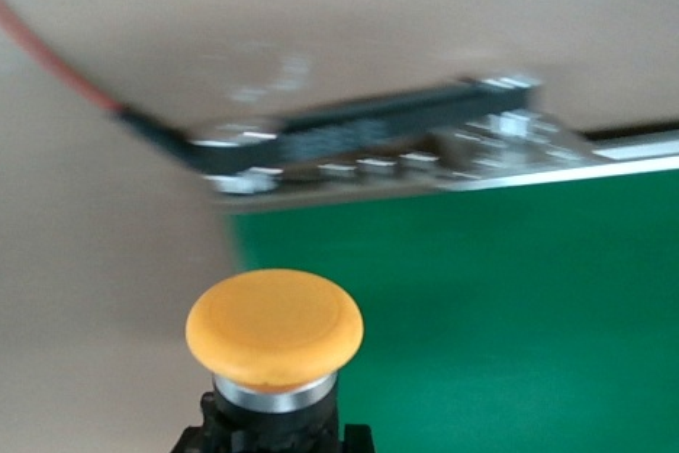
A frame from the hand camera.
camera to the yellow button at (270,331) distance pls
12.3cm

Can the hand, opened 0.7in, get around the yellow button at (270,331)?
no

